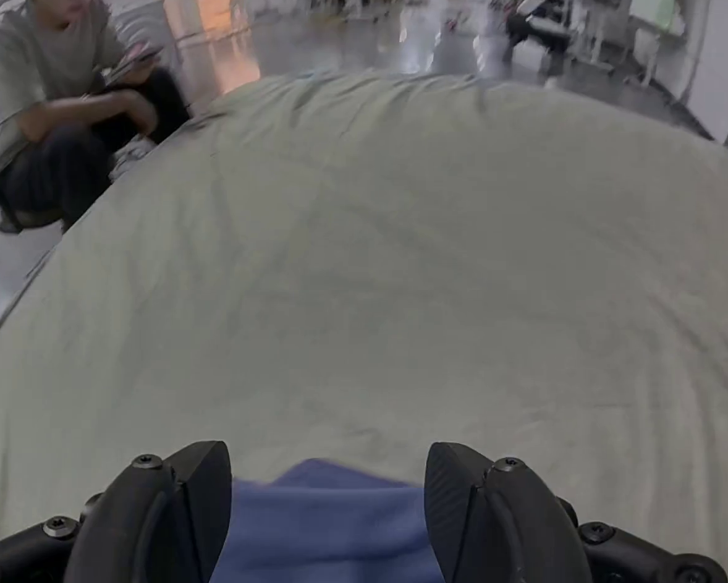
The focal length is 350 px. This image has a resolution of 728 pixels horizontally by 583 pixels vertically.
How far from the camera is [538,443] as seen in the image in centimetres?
23.8

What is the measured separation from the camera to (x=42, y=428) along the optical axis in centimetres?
23.2

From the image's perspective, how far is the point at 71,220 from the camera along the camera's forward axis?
1.909ft

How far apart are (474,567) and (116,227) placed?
0.56 meters

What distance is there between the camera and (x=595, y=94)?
2.16 meters

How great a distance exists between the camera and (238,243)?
1.292 feet

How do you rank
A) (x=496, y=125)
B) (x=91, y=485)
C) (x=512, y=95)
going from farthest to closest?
1. (x=512, y=95)
2. (x=496, y=125)
3. (x=91, y=485)

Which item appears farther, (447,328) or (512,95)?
(512,95)

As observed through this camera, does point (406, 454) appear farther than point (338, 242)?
No

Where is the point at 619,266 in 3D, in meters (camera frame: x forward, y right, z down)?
(0.350, 0.304, -0.029)

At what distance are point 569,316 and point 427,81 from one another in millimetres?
684

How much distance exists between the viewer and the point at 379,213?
0.42m

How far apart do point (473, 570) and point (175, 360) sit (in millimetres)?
300

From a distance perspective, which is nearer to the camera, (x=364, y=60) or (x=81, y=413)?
(x=81, y=413)

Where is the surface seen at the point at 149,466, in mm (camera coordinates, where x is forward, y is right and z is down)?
(74, -55, 47)

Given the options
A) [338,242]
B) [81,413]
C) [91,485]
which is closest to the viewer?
[91,485]

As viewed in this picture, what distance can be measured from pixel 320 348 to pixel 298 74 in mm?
863

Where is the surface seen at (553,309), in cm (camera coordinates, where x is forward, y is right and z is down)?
(31.7, 18.7, 1.7)

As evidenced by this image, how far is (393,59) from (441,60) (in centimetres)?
41.8

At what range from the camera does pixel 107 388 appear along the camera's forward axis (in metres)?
0.27

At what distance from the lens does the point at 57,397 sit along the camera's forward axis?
0.838ft

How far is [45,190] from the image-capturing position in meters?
0.53

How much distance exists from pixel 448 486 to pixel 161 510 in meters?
0.08
